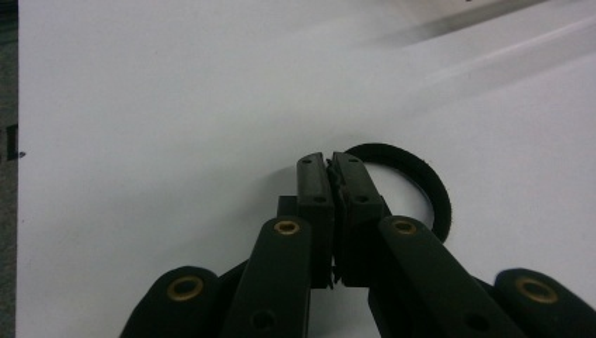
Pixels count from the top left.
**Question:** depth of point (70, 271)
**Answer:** about 10.9 cm

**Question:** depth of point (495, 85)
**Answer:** about 13.9 cm

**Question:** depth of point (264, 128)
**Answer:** about 13.0 cm

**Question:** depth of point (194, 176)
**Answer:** about 12.2 cm

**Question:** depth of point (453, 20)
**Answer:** about 15.5 cm

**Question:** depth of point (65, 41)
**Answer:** about 15.0 cm

